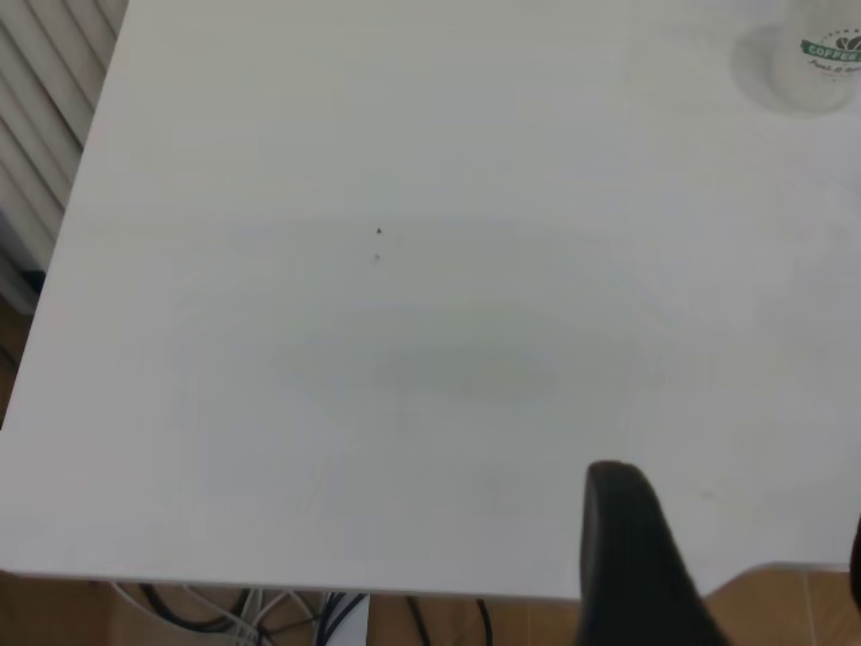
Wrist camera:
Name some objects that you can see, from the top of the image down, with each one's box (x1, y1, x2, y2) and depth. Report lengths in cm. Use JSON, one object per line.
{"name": "white radiator", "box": [0, 0, 128, 312], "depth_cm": 83.1}
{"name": "black cable", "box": [139, 584, 250, 634], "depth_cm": 128.8}

